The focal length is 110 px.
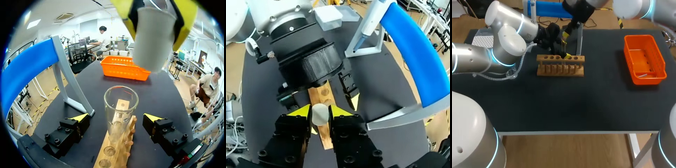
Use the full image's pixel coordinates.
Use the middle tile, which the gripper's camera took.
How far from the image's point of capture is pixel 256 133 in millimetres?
285

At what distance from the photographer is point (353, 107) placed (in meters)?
0.214

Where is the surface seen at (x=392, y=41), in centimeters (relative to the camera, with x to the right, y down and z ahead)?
(91.6, -63.7, 151.5)

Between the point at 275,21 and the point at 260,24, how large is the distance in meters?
0.021

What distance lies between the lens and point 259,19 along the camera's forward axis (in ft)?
0.300

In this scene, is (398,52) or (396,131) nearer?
(396,131)

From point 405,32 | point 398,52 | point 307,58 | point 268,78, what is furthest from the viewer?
point 398,52

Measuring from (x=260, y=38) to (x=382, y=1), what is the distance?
0.587 meters

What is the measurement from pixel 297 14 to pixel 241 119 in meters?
1.237

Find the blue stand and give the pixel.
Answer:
(414, 49)

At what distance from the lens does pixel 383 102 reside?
0.364 meters

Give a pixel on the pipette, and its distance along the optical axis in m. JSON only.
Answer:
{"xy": [373, 16], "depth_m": 0.207}

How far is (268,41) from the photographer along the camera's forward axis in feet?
1.413

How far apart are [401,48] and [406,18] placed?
6.3cm

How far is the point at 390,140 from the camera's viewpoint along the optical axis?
1.035 ft

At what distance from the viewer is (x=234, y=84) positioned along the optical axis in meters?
1.057

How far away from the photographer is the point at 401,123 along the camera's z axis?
0.200m

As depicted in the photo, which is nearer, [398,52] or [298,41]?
[298,41]

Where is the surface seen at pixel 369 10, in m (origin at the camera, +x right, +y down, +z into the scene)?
(0.087, -0.176, 0.216)
